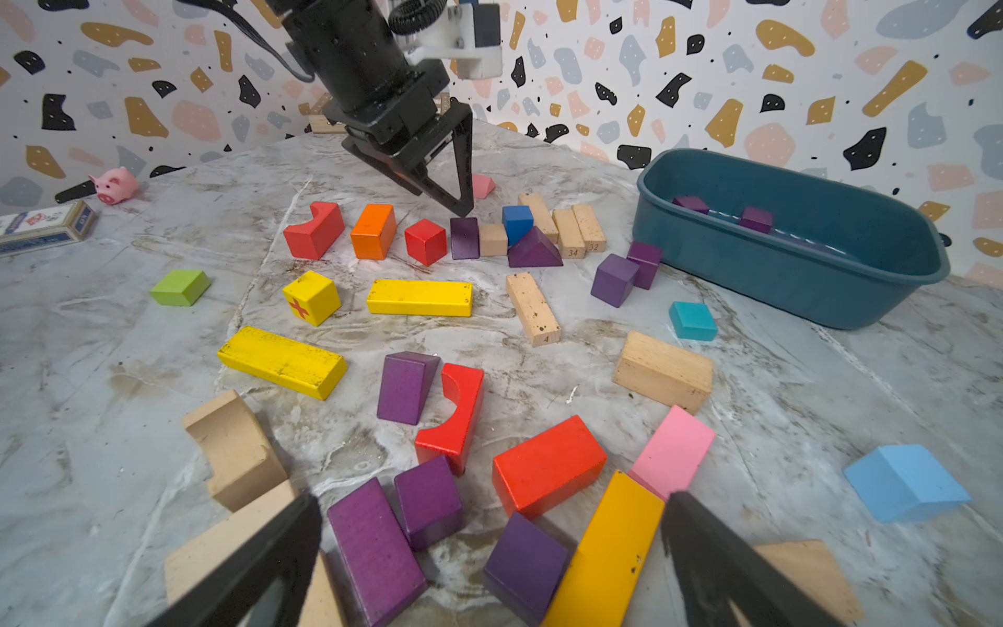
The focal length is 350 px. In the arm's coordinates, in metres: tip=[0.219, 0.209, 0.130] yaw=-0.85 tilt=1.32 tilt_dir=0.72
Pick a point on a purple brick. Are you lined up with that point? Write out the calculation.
Purple brick: at (426, 484)
Where the gripper would land if lowered vertically: (493, 616)
Gap right in the picture ≈ -0.035 m
Gap up in the picture ≈ 0.044 m
Picture right, in the arm's axes = (cos(yaw), sin(yaw)) = (cos(-0.85), sin(-0.85)) = (0.660, -0.751)
Picture up, in the arm's axes = (-sin(yaw), cos(yaw)) = (0.751, 0.660)
Move = gap right · picture right + gap up · picture up = -0.035 · (0.660, -0.751) + 0.044 · (0.751, 0.660) = (0.010, 0.055) m
Target = tip + move = (0.219, 0.209) + (0.010, 0.055) = (0.229, 0.264) m
Distance to move = √(0.010² + 0.055²) = 0.056 m
Lined up (within 0.02 m)? 0.056 ≥ 0.02, so no
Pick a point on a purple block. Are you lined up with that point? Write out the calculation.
Purple block: at (384, 571)
Where the gripper would land if lowered vertically: (493, 616)
Gap right in the picture ≈ -0.053 m
Gap up in the picture ≈ 0.013 m
Picture right, in the arm's axes = (cos(yaw), sin(yaw)) = (cos(-0.85), sin(-0.85)) = (0.660, -0.751)
Picture up, in the arm's axes = (-sin(yaw), cos(yaw)) = (0.751, 0.660)
Move = gap right · picture right + gap up · picture up = -0.053 · (0.660, -0.751) + 0.013 · (0.751, 0.660) = (-0.025, 0.048) m
Target = tip + move = (0.219, 0.209) + (-0.025, 0.048) = (0.194, 0.257) m
Distance to move = √((-0.025)² + 0.048²) = 0.054 m
Lined up (within 0.02 m)? 0.054 ≥ 0.02, so no
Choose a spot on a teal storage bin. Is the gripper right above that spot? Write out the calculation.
Teal storage bin: at (841, 264)
Where the gripper would land if lowered vertically: (493, 616)
Gap right in the picture ≈ 0.266 m
Gap up in the picture ≈ 0.192 m
Picture right, in the arm's axes = (cos(yaw), sin(yaw)) = (cos(-0.85), sin(-0.85)) = (0.660, -0.751)
Picture up, in the arm's axes = (-sin(yaw), cos(yaw)) = (0.751, 0.660)
Move = gap right · picture right + gap up · picture up = 0.266 · (0.660, -0.751) + 0.192 · (0.751, 0.660) = (0.320, -0.073) m
Target = tip + move = (0.219, 0.209) + (0.320, -0.073) = (0.539, 0.136) m
Distance to move = √(0.320² + (-0.073)²) = 0.328 m
Lined up (within 0.02 m)? 0.328 ≥ 0.02, so no
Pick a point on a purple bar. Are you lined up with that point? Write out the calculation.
Purple bar: at (465, 233)
Where the gripper would land if lowered vertically: (493, 616)
Gap right in the picture ≈ -0.034 m
Gap up in the picture ≈ 0.289 m
Picture right, in the arm's axes = (cos(yaw), sin(yaw)) = (cos(-0.85), sin(-0.85)) = (0.660, -0.751)
Picture up, in the arm's axes = (-sin(yaw), cos(yaw)) = (0.751, 0.660)
Move = gap right · picture right + gap up · picture up = -0.034 · (0.660, -0.751) + 0.289 · (0.751, 0.660) = (0.195, 0.216) m
Target = tip + move = (0.219, 0.209) + (0.195, 0.216) = (0.414, 0.425) m
Distance to move = √(0.195² + 0.216²) = 0.291 m
Lined up (within 0.02 m)? 0.291 ≥ 0.02, so no
